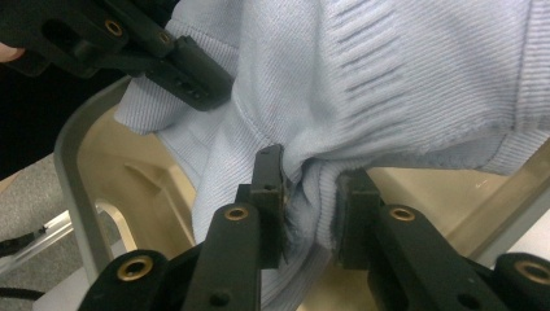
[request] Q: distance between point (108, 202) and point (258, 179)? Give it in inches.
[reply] 4.8 in.
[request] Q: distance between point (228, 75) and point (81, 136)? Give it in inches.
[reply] 4.0 in.
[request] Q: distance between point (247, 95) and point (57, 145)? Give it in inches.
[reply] 5.1 in.
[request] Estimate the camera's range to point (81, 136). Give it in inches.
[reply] 6.5 in.
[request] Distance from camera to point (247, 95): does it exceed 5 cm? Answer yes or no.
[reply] Yes.
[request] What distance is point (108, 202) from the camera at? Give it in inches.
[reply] 6.3 in.
